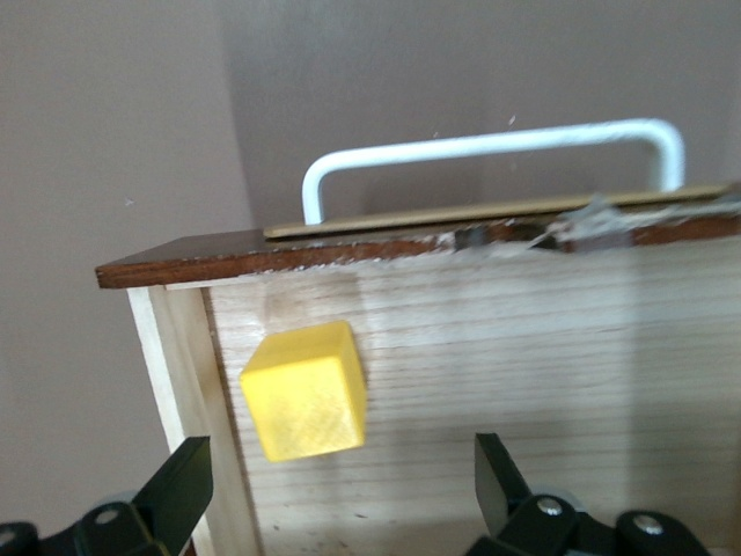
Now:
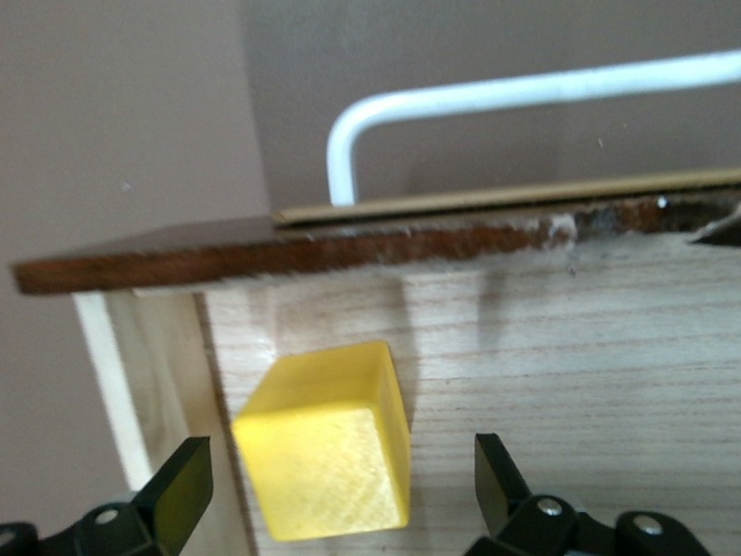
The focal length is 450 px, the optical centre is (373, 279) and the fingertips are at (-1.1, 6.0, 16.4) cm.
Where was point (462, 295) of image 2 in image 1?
[401, 286]
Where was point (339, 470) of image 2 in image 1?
[314, 407]
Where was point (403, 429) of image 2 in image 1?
[361, 385]
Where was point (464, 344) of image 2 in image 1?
[404, 321]
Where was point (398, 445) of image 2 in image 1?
[357, 392]
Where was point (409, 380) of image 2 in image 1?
[364, 349]
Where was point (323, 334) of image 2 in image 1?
[300, 317]
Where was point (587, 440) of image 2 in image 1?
[496, 390]
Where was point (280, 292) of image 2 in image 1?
[268, 286]
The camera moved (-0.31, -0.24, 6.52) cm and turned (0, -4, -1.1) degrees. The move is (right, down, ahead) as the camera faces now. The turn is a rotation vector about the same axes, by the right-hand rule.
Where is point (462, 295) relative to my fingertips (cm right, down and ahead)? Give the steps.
Match in image 1: (401, 286)
Lens distortion: small
Corrected for the turn = (401, 286) rotated by (0, 4, 1.1) degrees = (433, 287)
Parallax in x = 433 - 462 = -29 px
Pixels from centre = 433 - 373 = 60 px
Depth = (focal length * move right - pixels from centre * move ahead) / parallax = (450 * (-0.31) - 60 * 6.52) / (-29) = (-139.5 - 391.2) / (-29) = -530.7 / (-29) = 18.3 cm
Right of the camera = (x - centre x) * depth / focal length = (462 - 373) * 18.3 / 450 = 3.6 cm
Down from the camera = (y - centre y) * depth / focal length = (295 - 279) * 18.3 / 450 = 0.7 cm
Offset = (right, down, depth) - fingertips = (3.6, 0.7, 18.3) - (-1.1, 6.0, 16.4) = (4.7, -5.3, 1.9) cm
Between the fingers? no
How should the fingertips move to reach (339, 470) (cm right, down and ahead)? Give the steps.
Match in image 1: (314, 407)
Lens distortion: small
Corrected for the turn = (314, 407) rotated by (0, 4, 1.1) degrees = (343, 405)
Parallax in y = 405 - 470 = -65 px
Pixels from centre = 405 - 279 = 126 px
Depth = (focal length * move down - pixels from centre * move ahead) / parallax = (450 * (-0.24) - 126 * 6.52) / (-65) = (-108 - 821.52) / (-65) = -929.52 / (-65) = 14.3 cm
Right of the camera = (x - centre x) * depth / focal length = (339 - 373) * 14.3 / 450 = -1.1 cm
Down from the camera = (y - centre y) * depth / focal length = (470 - 279) * 14.3 / 450 = 6.1 cm
Offset = (right, down, depth) - fingertips = (-1.1, 6.1, 14.3) - (-1.1, 6.0, 16.4) = (0.0, 0.1, -2.1) cm
Between the fingers? yes
